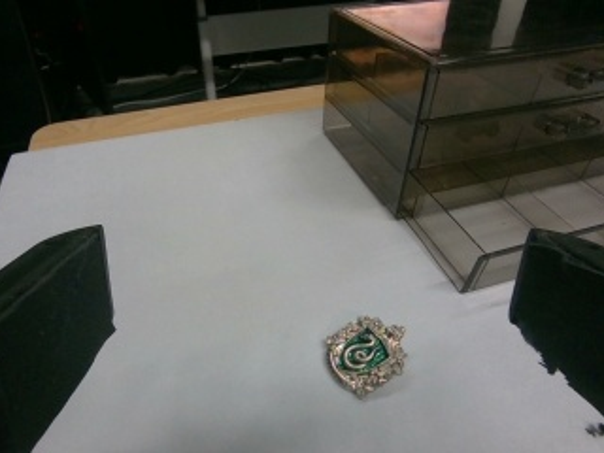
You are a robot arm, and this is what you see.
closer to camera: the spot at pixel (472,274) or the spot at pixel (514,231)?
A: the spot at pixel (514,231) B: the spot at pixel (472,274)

B: the spot at pixel (472,274)

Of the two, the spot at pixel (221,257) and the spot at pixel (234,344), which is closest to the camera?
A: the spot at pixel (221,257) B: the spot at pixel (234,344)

B: the spot at pixel (234,344)

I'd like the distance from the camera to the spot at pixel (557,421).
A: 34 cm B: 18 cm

B: 18 cm

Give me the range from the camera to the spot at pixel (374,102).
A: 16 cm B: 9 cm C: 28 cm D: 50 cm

C: 28 cm

